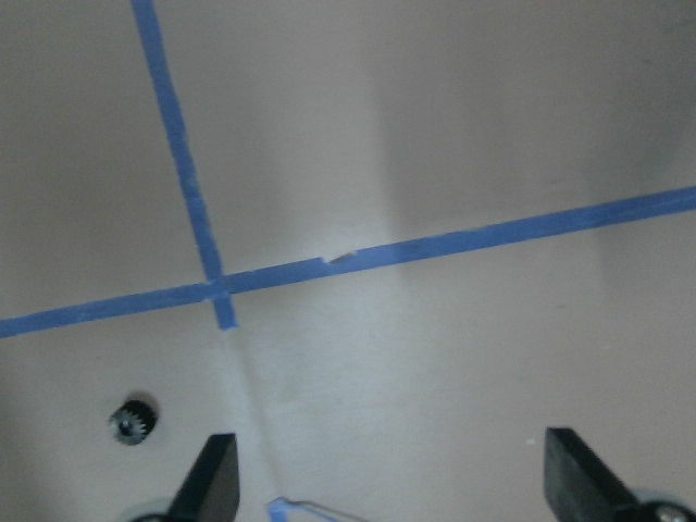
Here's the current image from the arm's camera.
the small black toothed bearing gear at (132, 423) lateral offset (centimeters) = left 12.9
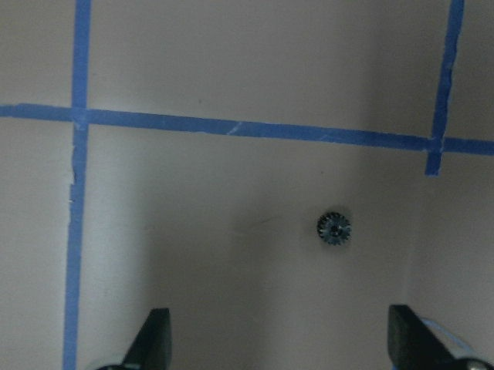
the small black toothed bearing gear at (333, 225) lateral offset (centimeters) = right 4.5
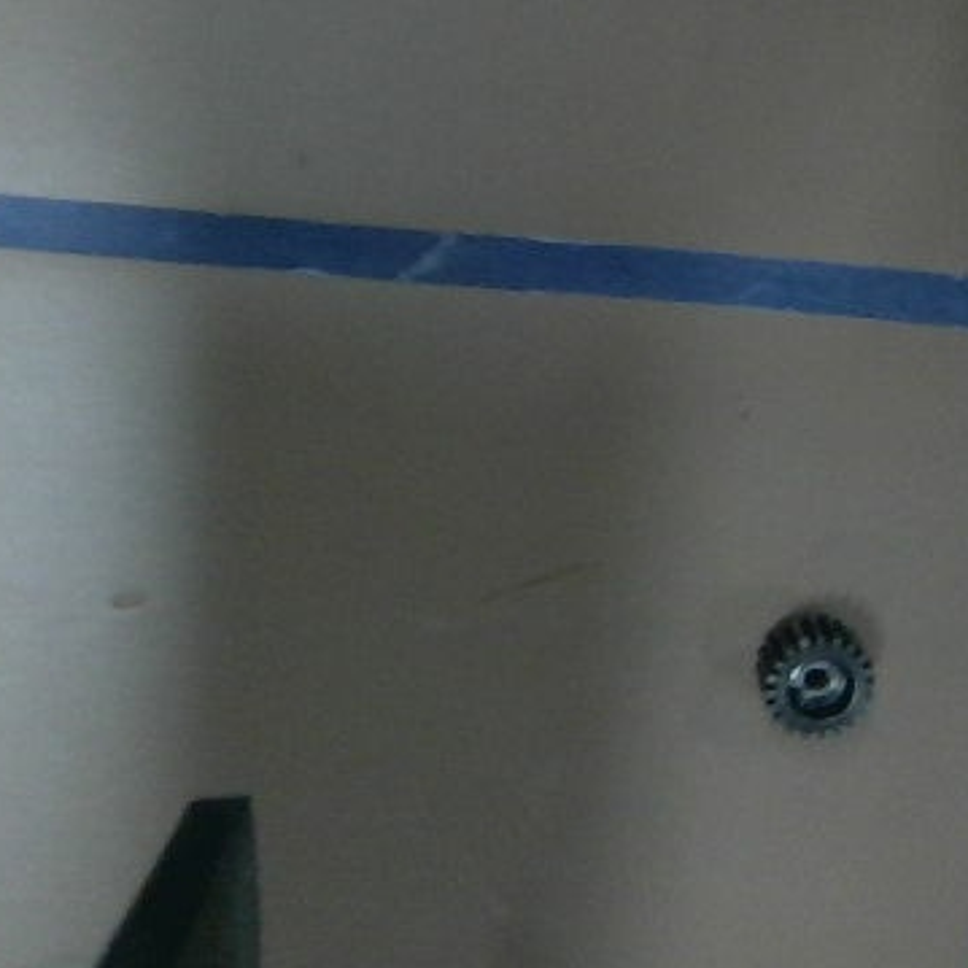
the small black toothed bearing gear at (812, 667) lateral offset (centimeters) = right 4.3
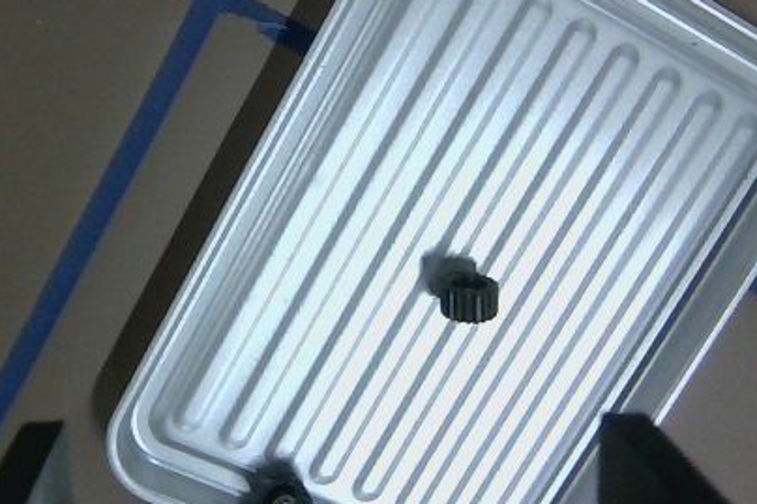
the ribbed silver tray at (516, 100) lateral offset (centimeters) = right 8.1
